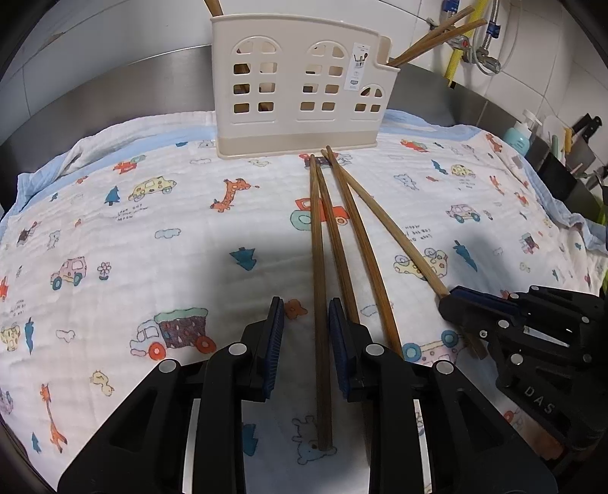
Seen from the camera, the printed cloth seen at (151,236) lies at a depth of 6 inches.
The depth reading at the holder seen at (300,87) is 7 inches.
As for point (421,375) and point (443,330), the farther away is point (443,330).
